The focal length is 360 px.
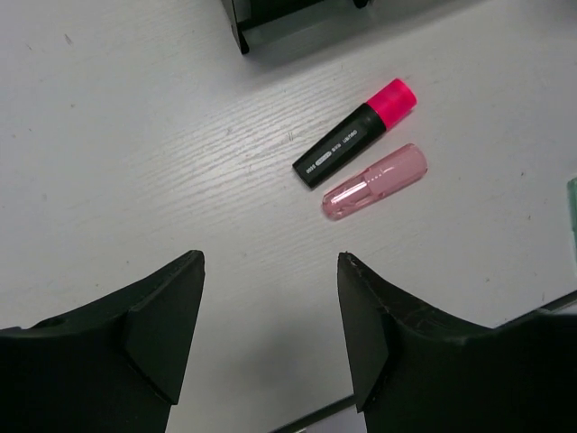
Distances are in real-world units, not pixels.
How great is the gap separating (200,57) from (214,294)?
0.186 m

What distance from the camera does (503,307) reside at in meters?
0.277

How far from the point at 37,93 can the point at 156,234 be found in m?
0.145

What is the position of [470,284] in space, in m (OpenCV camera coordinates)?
(0.149, 0.051, 0.277)

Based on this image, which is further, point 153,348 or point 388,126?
point 388,126

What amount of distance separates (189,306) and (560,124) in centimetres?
31.9

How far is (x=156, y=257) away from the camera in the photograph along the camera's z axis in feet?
0.894

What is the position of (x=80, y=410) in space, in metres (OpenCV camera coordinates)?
(-0.038, 0.036, 0.066)

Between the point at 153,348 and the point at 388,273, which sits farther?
the point at 388,273

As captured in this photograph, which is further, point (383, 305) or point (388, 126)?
point (388, 126)

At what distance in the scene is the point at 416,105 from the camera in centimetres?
28.0

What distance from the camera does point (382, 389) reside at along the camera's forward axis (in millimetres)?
81

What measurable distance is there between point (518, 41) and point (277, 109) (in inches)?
8.02

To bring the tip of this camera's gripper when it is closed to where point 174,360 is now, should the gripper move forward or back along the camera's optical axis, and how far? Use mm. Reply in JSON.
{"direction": "back", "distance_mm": 38}

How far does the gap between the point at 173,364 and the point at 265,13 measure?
25.0 cm

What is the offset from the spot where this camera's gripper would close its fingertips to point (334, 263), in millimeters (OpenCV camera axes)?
(47, 17, 126)

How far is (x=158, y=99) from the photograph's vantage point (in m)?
0.276

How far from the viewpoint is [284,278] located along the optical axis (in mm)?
274

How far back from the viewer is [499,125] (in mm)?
281

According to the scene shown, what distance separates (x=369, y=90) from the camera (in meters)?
0.280

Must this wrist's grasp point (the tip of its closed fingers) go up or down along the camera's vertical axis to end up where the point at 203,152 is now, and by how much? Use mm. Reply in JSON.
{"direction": "up", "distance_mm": 69}

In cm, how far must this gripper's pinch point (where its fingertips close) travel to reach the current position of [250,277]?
12.8

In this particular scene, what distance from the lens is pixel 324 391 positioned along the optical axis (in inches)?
10.72

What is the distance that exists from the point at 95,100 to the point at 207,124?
0.091m

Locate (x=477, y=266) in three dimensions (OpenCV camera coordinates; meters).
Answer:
(0.155, 0.037, 0.277)
